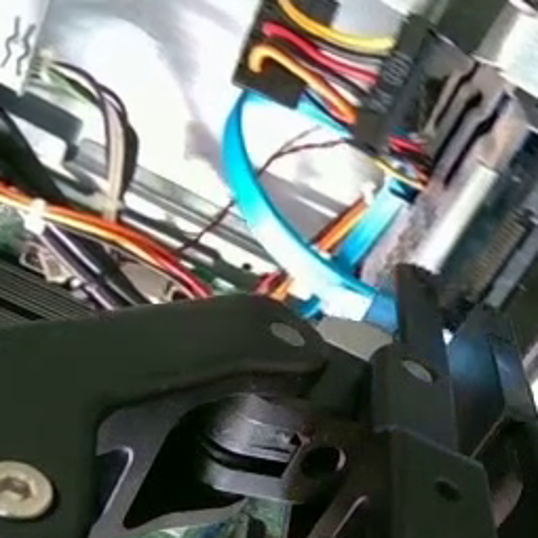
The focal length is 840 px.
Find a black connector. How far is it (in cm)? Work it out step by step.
Pixel: (389, 104)
Edge pixels: (367, 150), (430, 25)
Size in the image = √((430 - 367)² + (150 - 25)²) = 140 px
Real size ≈ 2.3 cm
Distance from the camera = focal length × real size / size in the image = 840 × 2.3 / 140 = 13.8 cm
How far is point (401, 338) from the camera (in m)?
0.133
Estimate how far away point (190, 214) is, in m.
0.338
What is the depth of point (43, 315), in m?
0.340
